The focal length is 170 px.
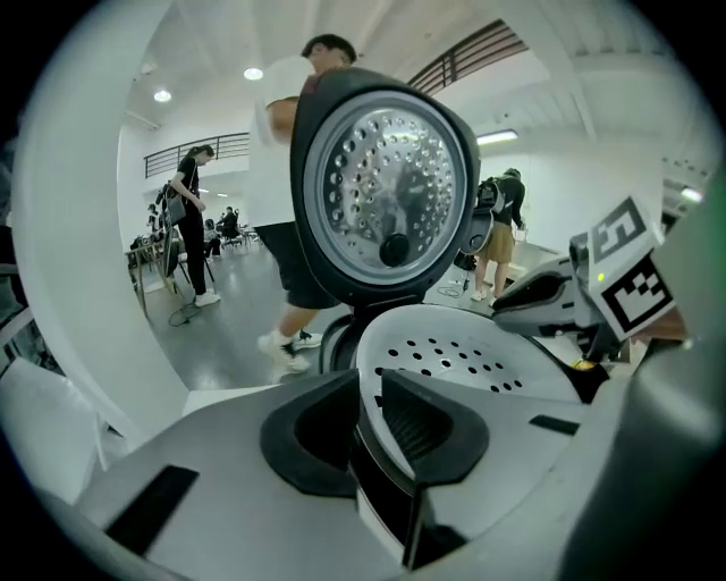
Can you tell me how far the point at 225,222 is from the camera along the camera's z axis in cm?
363.2

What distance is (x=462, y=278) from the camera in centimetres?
247.7

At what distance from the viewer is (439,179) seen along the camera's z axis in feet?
0.651

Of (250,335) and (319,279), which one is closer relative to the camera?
(319,279)

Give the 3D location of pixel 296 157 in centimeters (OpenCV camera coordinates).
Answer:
(-5.7, -10.7, 11.3)

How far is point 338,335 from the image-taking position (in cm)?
20.8

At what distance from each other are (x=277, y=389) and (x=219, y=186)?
608.5 centimetres

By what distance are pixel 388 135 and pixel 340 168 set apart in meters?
0.066

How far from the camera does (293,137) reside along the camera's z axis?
0.103 metres

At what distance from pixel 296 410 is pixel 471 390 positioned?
81 millimetres

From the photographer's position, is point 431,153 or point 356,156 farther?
point 431,153

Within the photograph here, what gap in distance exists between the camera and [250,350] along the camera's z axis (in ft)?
3.436

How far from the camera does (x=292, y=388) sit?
7.6 cm

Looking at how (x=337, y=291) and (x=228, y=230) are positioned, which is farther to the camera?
(x=228, y=230)

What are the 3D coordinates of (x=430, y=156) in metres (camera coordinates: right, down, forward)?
(0.079, -0.164, 0.173)

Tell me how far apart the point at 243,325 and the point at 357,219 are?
1.570 meters

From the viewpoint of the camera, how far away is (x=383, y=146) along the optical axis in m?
0.148

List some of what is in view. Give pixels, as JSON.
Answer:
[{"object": "steamer tray", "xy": [478, 352]}]
